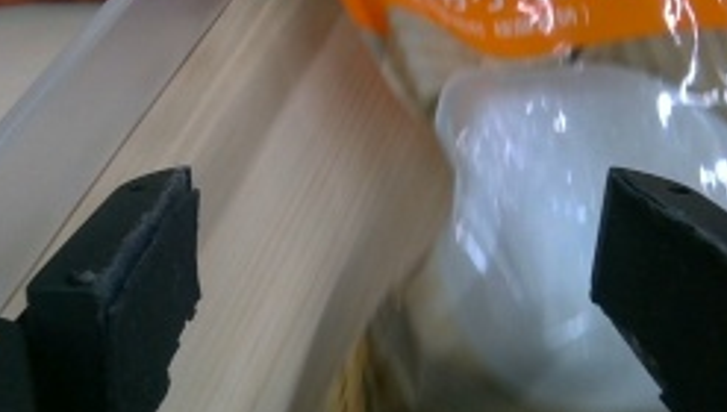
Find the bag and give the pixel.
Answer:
[604, 10]

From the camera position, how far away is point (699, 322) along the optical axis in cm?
7.8

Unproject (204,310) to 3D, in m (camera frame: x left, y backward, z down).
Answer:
(0.036, -0.144, 0.023)

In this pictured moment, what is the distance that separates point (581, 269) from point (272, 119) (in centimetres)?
9.0

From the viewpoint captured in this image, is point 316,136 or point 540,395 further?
point 316,136

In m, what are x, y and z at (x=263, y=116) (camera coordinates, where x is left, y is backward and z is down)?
(0.027, -0.170, -0.024)

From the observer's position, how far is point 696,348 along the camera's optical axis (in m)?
0.078

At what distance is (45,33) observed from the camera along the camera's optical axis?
171mm

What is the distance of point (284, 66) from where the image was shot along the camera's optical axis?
179 millimetres

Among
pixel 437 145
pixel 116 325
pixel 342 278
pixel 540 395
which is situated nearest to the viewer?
pixel 116 325

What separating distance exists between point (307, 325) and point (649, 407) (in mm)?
71

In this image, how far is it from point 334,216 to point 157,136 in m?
0.050

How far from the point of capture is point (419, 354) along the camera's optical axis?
0.125m

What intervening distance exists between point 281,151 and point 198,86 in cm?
3.0

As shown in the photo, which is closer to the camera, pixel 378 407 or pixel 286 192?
pixel 378 407

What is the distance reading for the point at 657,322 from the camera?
0.086m

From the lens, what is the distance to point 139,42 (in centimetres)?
14.8

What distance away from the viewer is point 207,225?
0.505 feet
